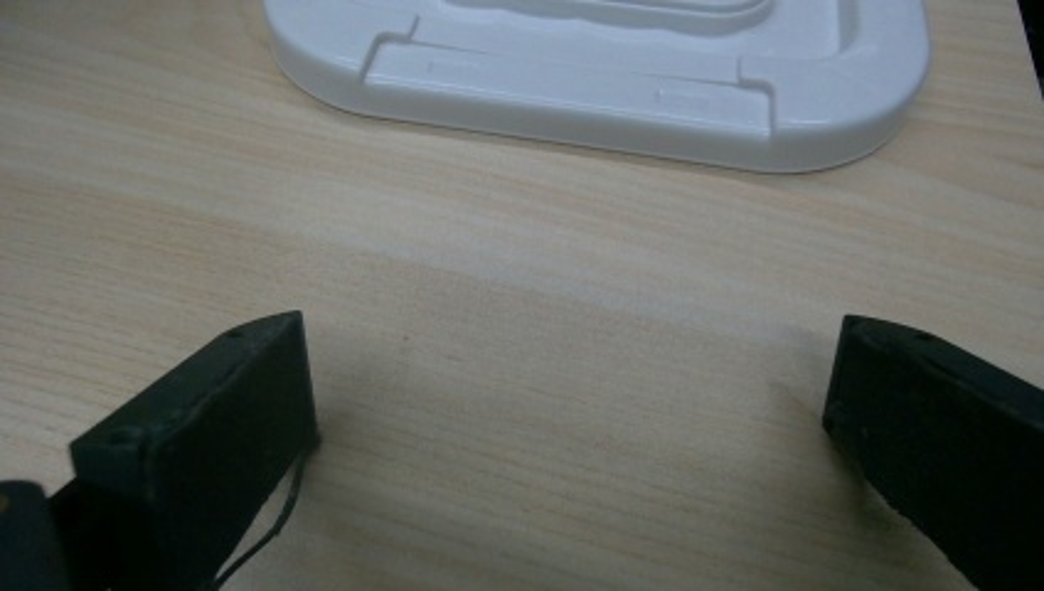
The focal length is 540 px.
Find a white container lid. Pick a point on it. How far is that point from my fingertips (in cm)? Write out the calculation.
Where the fingertips would meet: at (563, 326), depth: about 11.2 cm
White container lid: at (754, 84), depth: about 12.3 cm
Forward = object depth - fingertip depth = 12.3 - 11.2 = 1.1 cm
Right of the fingertips: about 4.5 cm
Down from the fingertips: about -5.5 cm
Total distance = sqrt(forward^2 + right^2 + down^2) = sqrt(1.1^2 + 4.5^2 + (-5.5)^2) = 7.2 cm
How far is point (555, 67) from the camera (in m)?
0.13
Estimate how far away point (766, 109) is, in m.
0.12
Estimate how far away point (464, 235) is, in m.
0.12
